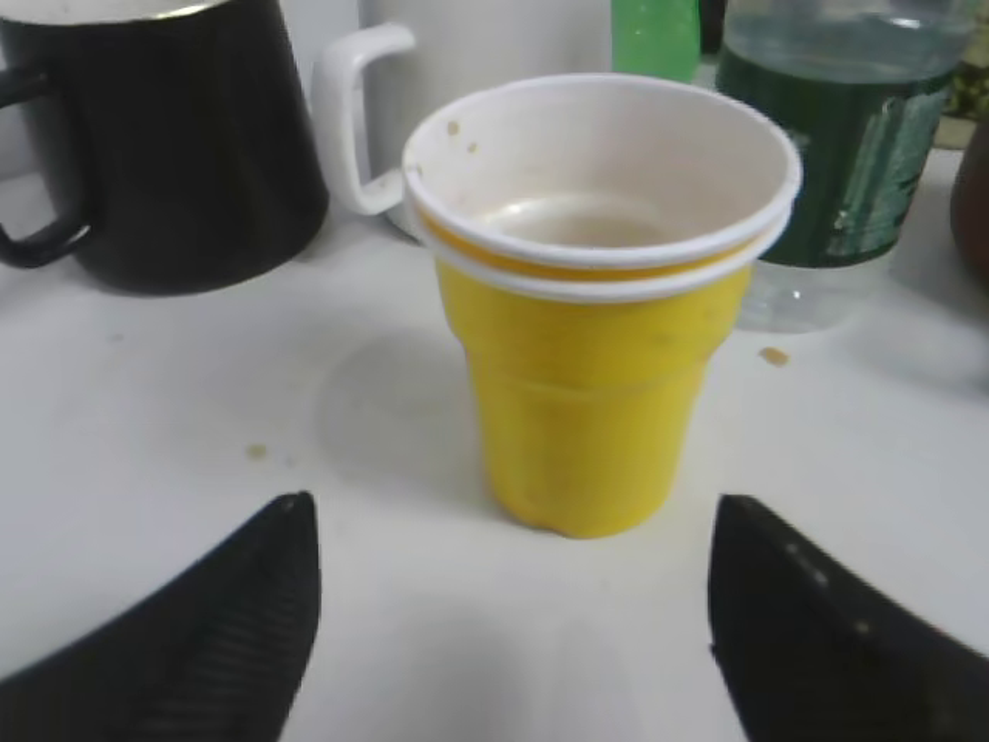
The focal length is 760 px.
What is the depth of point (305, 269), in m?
0.264
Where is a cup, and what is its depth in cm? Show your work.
Location: (595, 212)
Opposite edges: (483, 444), (643, 78)
Size in the image = sqrt((643 - 483)**2 + (444 - 78)**2) = 399 px
Physical size ~ 8.8 cm
Depth = focal length * physical size / size in the image = 760 * 8.8 / 399 = 16.8 cm
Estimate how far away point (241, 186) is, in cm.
24.3
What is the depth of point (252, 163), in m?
0.243
